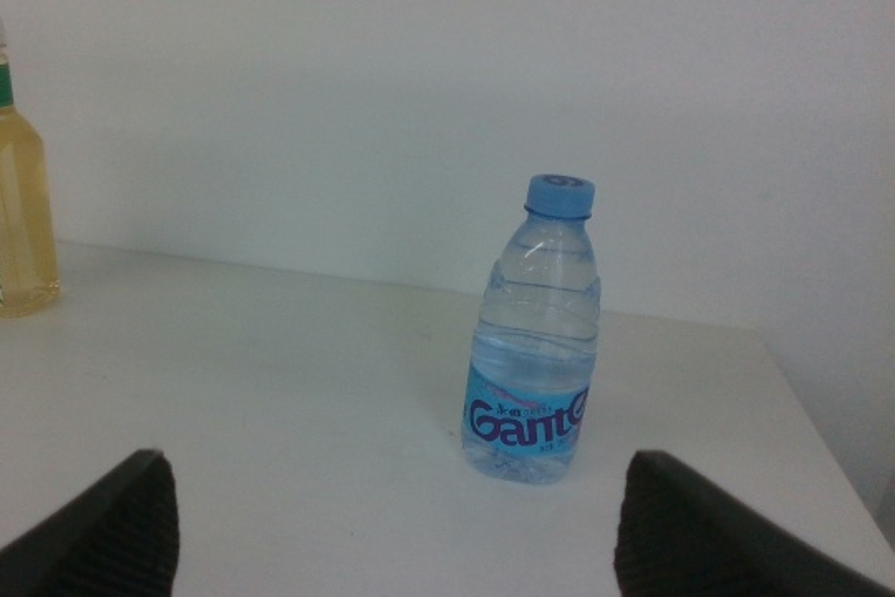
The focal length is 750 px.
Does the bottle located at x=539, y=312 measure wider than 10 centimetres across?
no
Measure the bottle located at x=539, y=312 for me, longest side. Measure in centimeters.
Looks like 16.5 centimetres.
